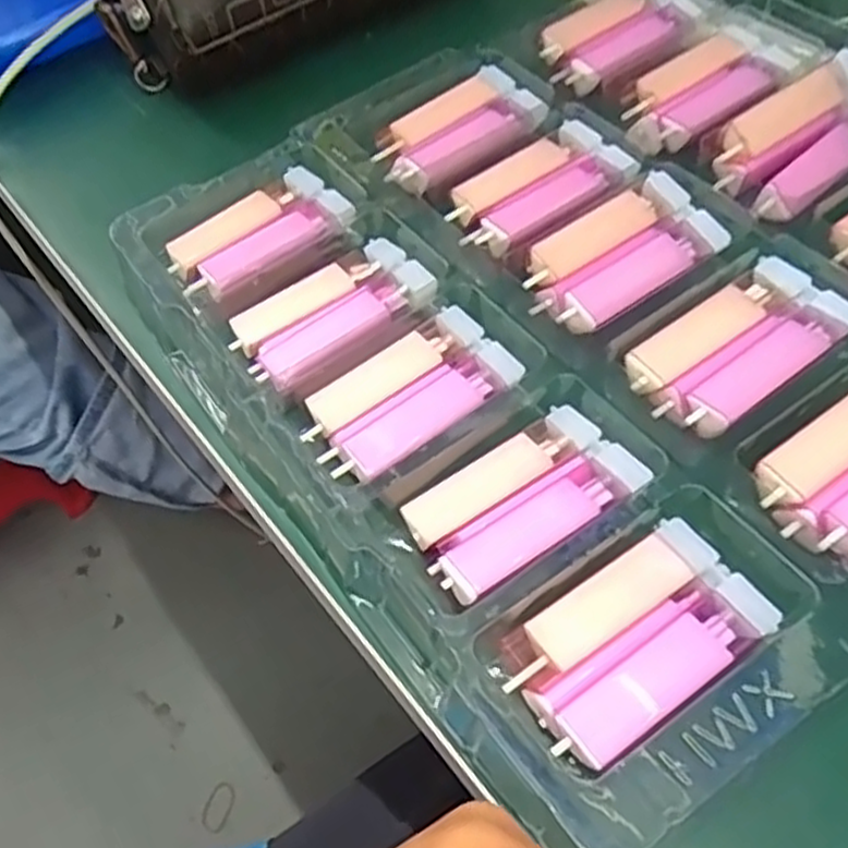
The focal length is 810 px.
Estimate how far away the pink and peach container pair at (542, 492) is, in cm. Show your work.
Edges: (428, 573), (619, 442)
Real size ≈ 7.2 cm
Size in pixels = √((619 − 428)² + (573 − 442)²) = 232 px
Distance from the camera = focal length × real size ÷ size in pixels = 810 × 7.2 ÷ 232 = 25.1 cm
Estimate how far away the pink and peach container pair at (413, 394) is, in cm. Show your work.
Edges: (315, 462), (498, 341)
Real size ≈ 7.5 cm
Size in pixels = √((498 − 315)² + (462 − 341)²) = 219 px
Distance from the camera = focal length × real size ÷ size in pixels = 810 × 7.5 ÷ 219 = 27.7 cm
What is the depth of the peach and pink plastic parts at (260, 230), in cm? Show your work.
Edges: (185, 293), (343, 195)
Real size ≈ 7.5 cm
Size in pixels = √((343 − 185)² + (293 − 195)²) = 186 px
Distance from the camera = focal length × real size ÷ size in pixels = 810 × 7.5 ÷ 186 = 32.7 cm
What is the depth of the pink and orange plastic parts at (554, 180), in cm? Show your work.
Edges: (460, 244), (618, 146)
Real size ≈ 7.5 cm
Size in pixels = √((618 − 460)² + (244 − 146)²) = 186 px
Distance from the camera = focal length × real size ÷ size in pixels = 810 × 7.5 ÷ 186 = 32.7 cm
